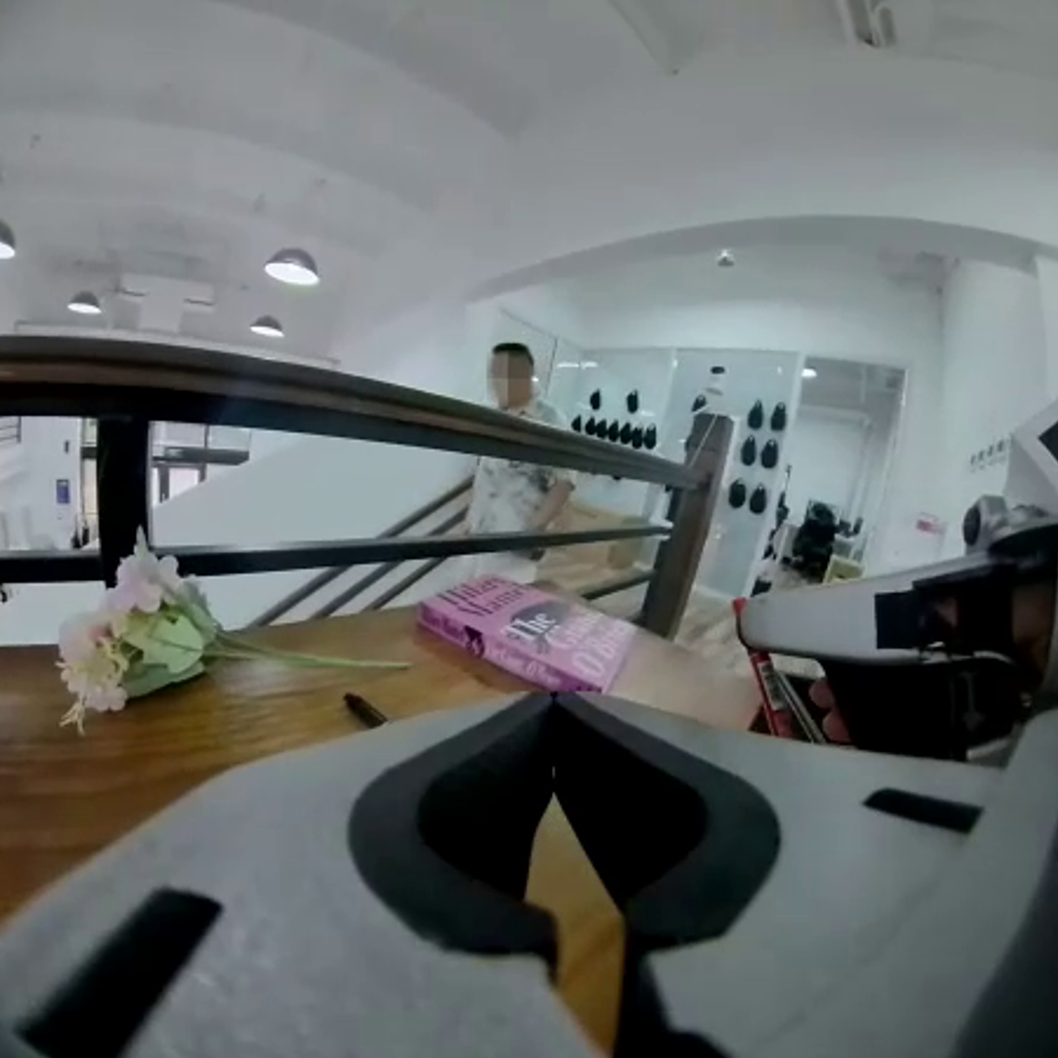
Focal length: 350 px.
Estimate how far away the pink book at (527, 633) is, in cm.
41.3
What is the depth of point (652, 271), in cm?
316.1
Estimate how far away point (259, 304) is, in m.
3.590
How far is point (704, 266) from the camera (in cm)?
288.2
